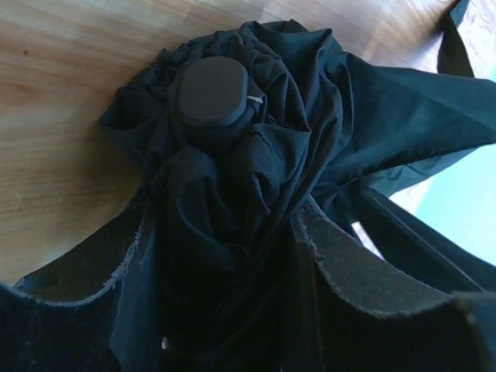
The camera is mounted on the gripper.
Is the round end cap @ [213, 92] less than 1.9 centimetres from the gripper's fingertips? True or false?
false
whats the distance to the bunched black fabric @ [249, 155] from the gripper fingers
~42 millimetres
